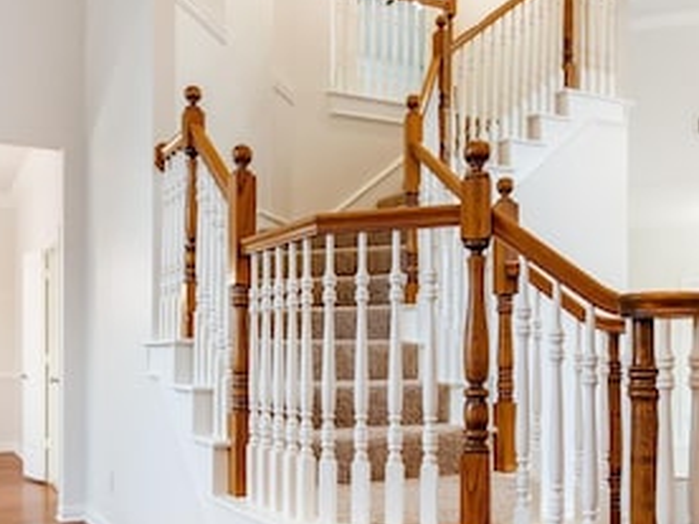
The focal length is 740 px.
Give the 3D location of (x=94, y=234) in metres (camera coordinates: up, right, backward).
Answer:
(0.16, -1.58, -4.50)

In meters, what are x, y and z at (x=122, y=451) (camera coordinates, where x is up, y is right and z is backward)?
(-1.02, -1.22, -3.79)

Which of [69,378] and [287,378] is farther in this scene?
[69,378]

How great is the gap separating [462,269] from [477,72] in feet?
7.90

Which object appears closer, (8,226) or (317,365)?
(317,365)

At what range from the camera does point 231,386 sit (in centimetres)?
251

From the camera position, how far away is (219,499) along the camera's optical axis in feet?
8.35

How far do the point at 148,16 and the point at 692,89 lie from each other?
548 cm

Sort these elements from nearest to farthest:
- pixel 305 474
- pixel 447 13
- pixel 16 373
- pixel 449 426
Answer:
1. pixel 305 474
2. pixel 449 426
3. pixel 447 13
4. pixel 16 373

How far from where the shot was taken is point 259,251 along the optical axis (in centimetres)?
249

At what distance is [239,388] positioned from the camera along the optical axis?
8.17 feet

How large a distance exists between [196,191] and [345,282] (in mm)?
987

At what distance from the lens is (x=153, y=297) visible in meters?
3.41

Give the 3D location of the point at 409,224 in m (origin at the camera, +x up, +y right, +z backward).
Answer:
(0.09, 0.16, -2.11)

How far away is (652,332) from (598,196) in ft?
11.0

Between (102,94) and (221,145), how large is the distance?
2.94ft

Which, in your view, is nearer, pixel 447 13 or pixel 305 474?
pixel 305 474

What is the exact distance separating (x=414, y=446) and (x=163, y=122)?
6.31ft

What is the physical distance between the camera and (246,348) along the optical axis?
8.20 ft

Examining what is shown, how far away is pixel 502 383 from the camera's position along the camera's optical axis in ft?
9.90

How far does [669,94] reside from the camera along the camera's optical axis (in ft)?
24.2

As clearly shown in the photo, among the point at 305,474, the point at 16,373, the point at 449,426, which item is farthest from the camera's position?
the point at 16,373

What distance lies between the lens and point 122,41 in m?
4.06
